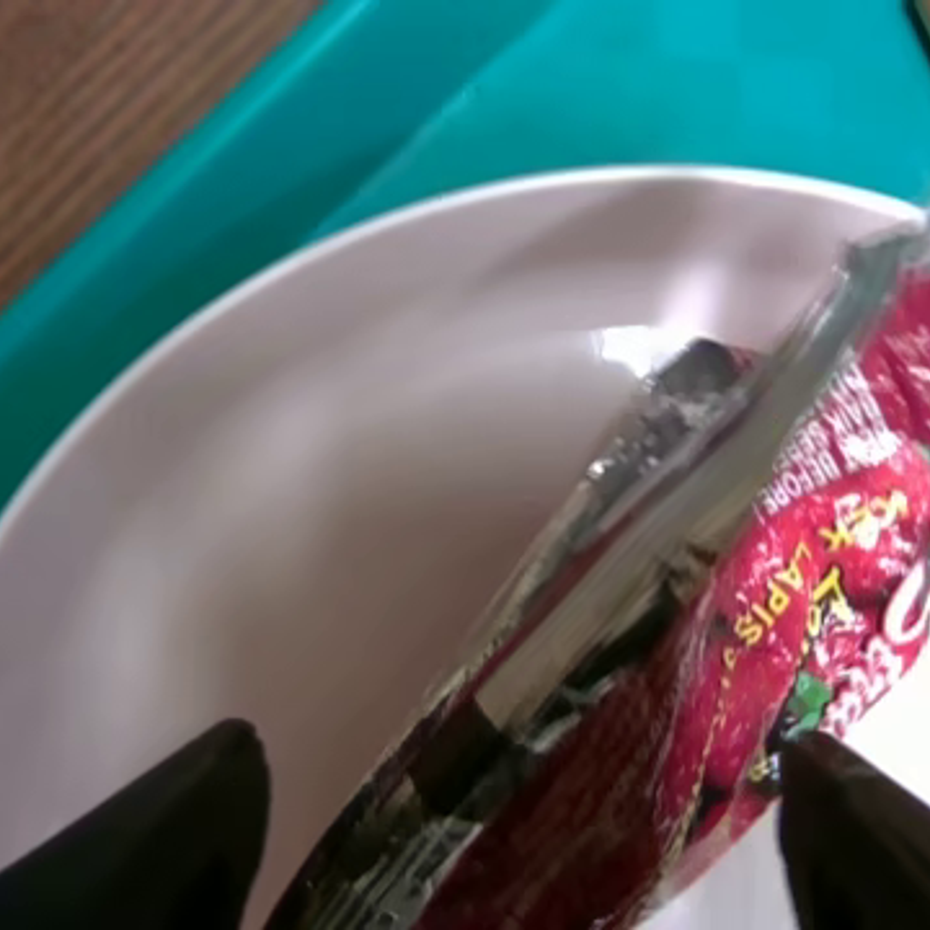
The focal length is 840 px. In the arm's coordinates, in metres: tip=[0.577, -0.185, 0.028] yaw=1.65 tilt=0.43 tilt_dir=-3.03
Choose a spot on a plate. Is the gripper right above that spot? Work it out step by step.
Plate: pixel (269, 525)
Going straight down, the gripper lands at: (518, 764)
Error right in the image ≈ -0.034 m
Error up in the image ≈ 0.025 m
Image right, in the arm's axes = (cos(yaw), sin(yaw)) = (cos(1.65), sin(1.65)) = (-0.079, 0.997)
Image up, in the arm's axes = (-sin(yaw), cos(yaw)) = (-0.997, -0.079)
Move = error right × image right + error up × image up = -0.034 × (-0.079, 0.997) + 0.025 × (-0.997, -0.079) = (-0.022, -0.036) m
Goal = tip + move = (0.577, -0.185) + (-0.022, -0.036) = (0.555, -0.221) m
Length of the move = √((-0.022)² + (-0.036)²) = 0.042 m
Lined up (within 0.02 m)? 0.042 ≥ 0.02, so no
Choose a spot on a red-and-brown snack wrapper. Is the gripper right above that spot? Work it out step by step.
Red-and-brown snack wrapper: pixel (698, 641)
Going straight down, the gripper lands at: (518, 764)
Error right in the image ≈ 0.017 m
Error up in the image ≈ 0.017 m
Image right, in the arm's axes = (cos(yaw), sin(yaw)) = (cos(1.65), sin(1.65)) = (-0.079, 0.997)
Image up, in the arm's axes = (-sin(yaw), cos(yaw)) = (-0.997, -0.079)
Move = error right × image right + error up × image up = 0.017 × (-0.079, 0.997) + 0.017 × (-0.997, -0.079) = (-0.018, 0.016) m
Goal = tip + move = (0.577, -0.185) + (-0.018, 0.016) = (0.559, -0.169) m
Length of the move = √((-0.018)² + 0.016²) = 0.024 m
Lined up (within 0.02 m)? 0.024 ≥ 0.02, so no
